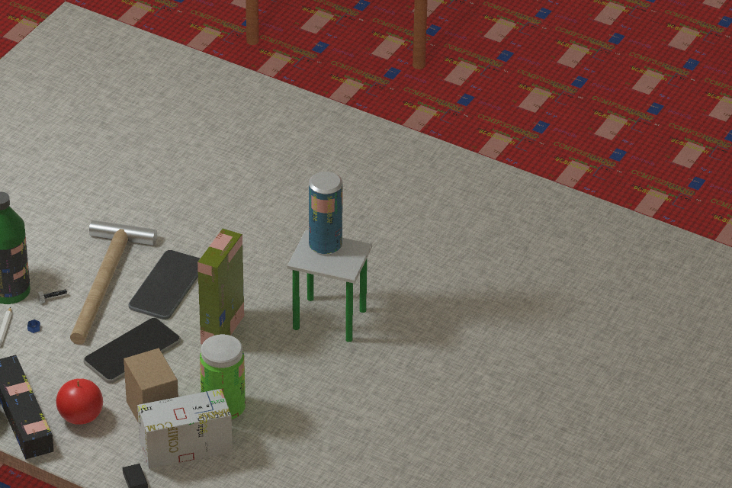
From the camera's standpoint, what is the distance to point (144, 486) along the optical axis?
4.189 meters

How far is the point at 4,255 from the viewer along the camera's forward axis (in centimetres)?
443.6

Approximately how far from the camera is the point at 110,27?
16.637 feet

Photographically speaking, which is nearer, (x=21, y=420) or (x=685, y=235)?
(x=21, y=420)

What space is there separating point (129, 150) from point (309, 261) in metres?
0.562

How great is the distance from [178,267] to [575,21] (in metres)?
1.969

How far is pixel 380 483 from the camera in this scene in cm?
421.2

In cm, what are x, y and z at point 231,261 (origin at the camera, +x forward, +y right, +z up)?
(436.3, -21.1, -2.8)

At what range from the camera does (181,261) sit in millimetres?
4576

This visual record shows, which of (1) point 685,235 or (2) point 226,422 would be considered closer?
(2) point 226,422

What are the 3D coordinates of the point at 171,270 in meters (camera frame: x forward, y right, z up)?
(4.560, -0.318, -0.043)

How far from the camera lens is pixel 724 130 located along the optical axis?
600.1 cm

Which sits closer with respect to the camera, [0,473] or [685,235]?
[685,235]

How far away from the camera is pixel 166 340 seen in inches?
174.53

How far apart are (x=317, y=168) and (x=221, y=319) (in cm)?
47.7

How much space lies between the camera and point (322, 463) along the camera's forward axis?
4.242 m

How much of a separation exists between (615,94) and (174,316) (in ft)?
6.136
